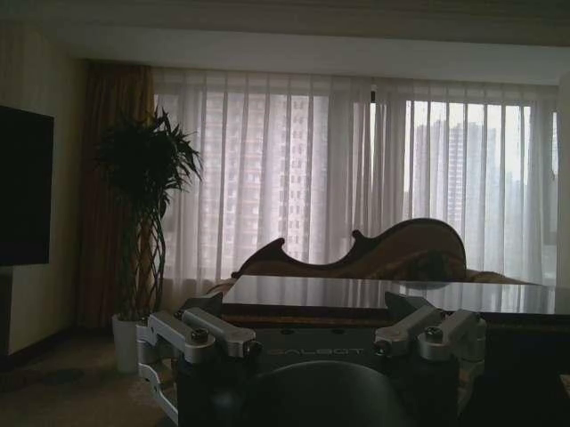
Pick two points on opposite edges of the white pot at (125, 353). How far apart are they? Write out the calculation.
True size: about 33.9 cm
Edge pixels: (125, 321), (125, 372)
Apparent size = 372 - 321 = 51 px
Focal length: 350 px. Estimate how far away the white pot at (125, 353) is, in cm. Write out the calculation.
Distance from the camera = focal length * true size / apparent size = 350 * 33.9 / 51 = 232.6 cm
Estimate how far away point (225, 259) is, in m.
3.062
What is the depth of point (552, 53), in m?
2.343
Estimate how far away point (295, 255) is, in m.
3.057
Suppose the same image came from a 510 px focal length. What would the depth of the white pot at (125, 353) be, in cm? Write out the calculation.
Distance from the camera = focal length * true size / apparent size = 510 * 33.9 / 51 = 339.0 cm
